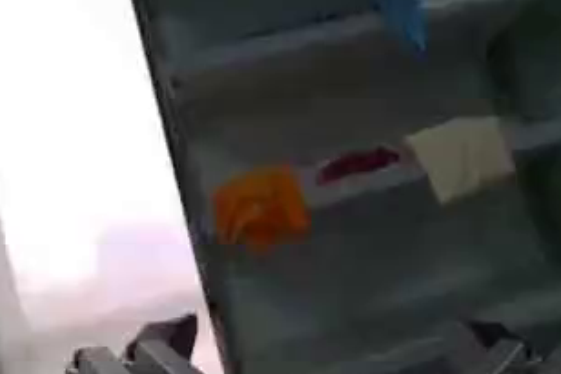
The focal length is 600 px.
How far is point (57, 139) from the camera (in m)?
1.76
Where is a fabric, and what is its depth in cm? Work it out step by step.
Location: (461, 152)
Edge pixels: (448, 123), (476, 188)
Size in the image = √((476 − 448)² + (188 − 123)²) = 71 px
Actual size ≈ 14.9 cm
Depth = focal length × actual size ÷ size in the image = 600 × 14.9 ÷ 71 = 125.9 cm
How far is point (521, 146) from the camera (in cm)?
129.4
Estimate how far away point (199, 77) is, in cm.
132.6
